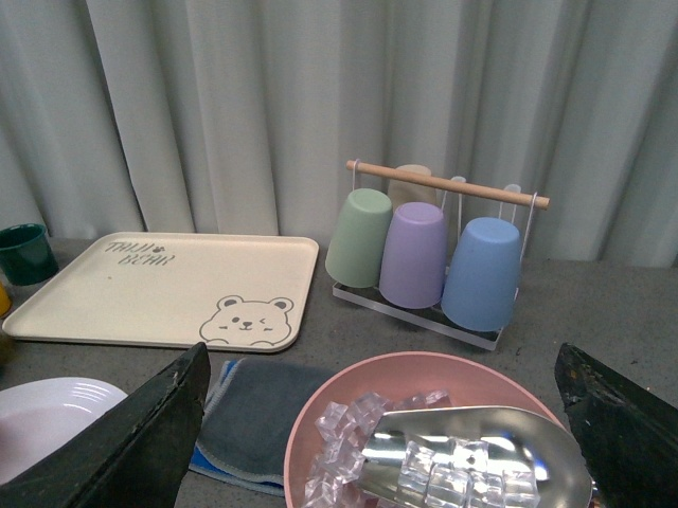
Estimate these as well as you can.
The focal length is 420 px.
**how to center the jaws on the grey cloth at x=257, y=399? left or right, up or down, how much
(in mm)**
Left: 91 mm; down: 264 mm

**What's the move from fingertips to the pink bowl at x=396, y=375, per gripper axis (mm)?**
Right: 40 mm; down: 196 mm; forward: 186 mm

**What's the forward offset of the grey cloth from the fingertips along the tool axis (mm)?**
219 mm

